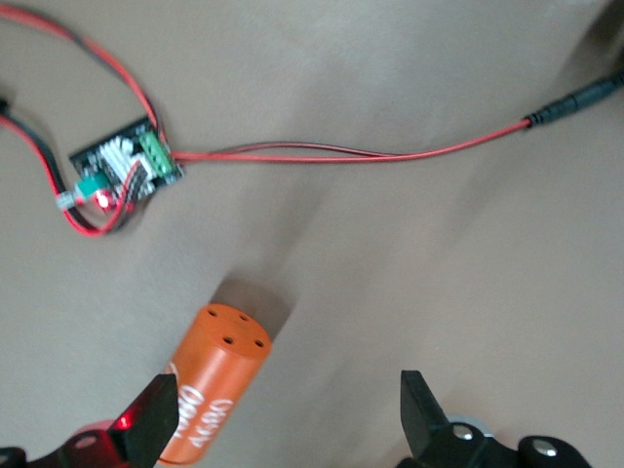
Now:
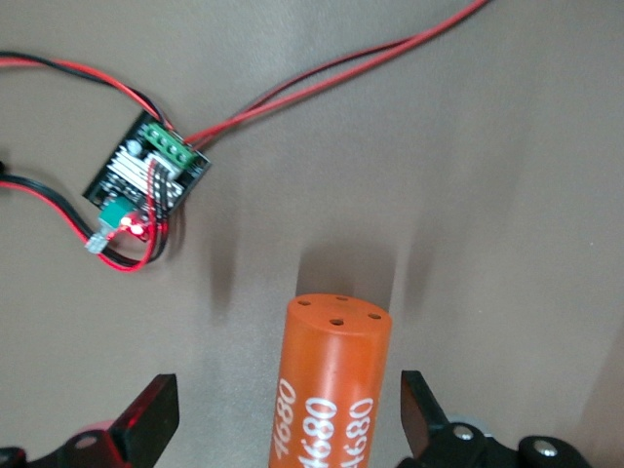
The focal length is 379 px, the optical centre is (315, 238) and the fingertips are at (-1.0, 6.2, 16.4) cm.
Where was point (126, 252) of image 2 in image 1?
[88, 214]
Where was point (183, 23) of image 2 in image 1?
[206, 62]
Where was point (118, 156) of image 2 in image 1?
[111, 143]
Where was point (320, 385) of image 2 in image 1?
[197, 379]
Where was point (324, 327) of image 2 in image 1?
[217, 341]
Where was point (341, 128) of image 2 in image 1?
[296, 195]
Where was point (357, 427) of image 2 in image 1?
[212, 417]
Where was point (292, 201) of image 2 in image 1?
[236, 229]
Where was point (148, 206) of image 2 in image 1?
[121, 189]
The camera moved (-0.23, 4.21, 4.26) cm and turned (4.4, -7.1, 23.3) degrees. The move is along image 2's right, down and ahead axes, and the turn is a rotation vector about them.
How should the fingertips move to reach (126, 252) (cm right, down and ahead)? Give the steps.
In image 1: (88, 214)
Lens distortion: small
Corrected for the turn = (88, 214) rotated by (-4.4, 7.1, -23.3) degrees = (159, 321)
Parallax in y = 321 - 252 = 69 px
Pixels from centre = 321 - 238 = 83 px
Depth = (focal length · move down - pixels from centre · move ahead) / parallax = (379 · 4.21 - 83 · 4.26) / 69 = (1595.59 - 353.58) / 69 = 1242.01 / 69 = 18.0 cm
Right of the camera = (x - centre x) · depth / focal length = (126 - 315) · 18.0 / 379 = -9.0 cm
Down from the camera = (y - centre y) · depth / focal length = (252 - 238) · 18.0 / 379 = 0.7 cm
From the fingertips = (right, down, depth) - fingertips = (-9.0, 0.7, 18.0) - (-1.0, 6.2, 16.4) = (-8.0, -5.5, 1.6) cm
Would closing now pinch that exact spot? no
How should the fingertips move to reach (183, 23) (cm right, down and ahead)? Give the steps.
In image 1: (206, 62)
Lens distortion: small
Corrected for the turn = (206, 62) rotated by (-4.4, 7.1, -23.3) degrees = (206, 145)
Parallax in y = 145 - 23 = 122 px
Pixels from centre = 145 - 238 = -93 px
Depth = (focal length · move down - pixels from centre · move ahead) / parallax = (379 · 4.21 - (-93) · 4.26) / 122 = (1595.59 - (-396.18)) / 122 = 1991.77 / 122 = 16.3 cm
Right of the camera = (x - centre x) · depth / focal length = (183 - 315) · 16.3 / 379 = -5.7 cm
Down from the camera = (y - centre y) · depth / focal length = (23 - 238) · 16.3 / 379 = -9.2 cm
From the fingertips = (right, down, depth) - fingertips = (-5.7, -9.2, 16.3) - (-1.0, 6.2, 16.4) = (-4.7, -15.4, -0.1) cm
Would closing now pinch that exact spot? no
